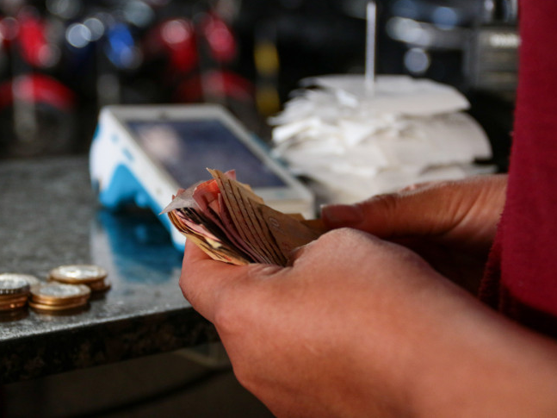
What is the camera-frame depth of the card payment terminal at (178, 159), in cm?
88.7
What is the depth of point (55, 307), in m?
0.727
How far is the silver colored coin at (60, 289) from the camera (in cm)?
73.8
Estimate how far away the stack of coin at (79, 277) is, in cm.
75.9
